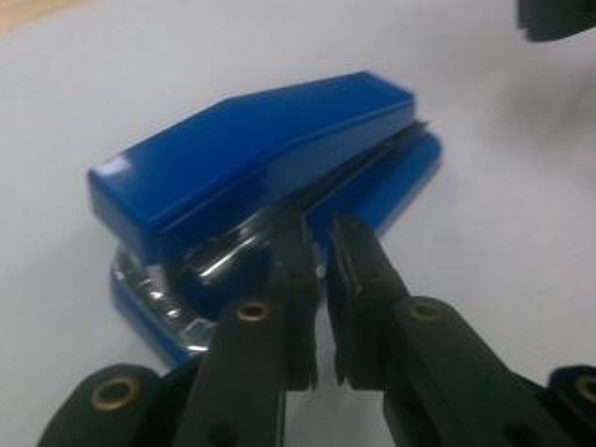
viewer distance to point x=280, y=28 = 239 millimetres.
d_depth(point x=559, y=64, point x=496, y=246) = 82 millimetres.
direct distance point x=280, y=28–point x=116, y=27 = 95 millimetres.
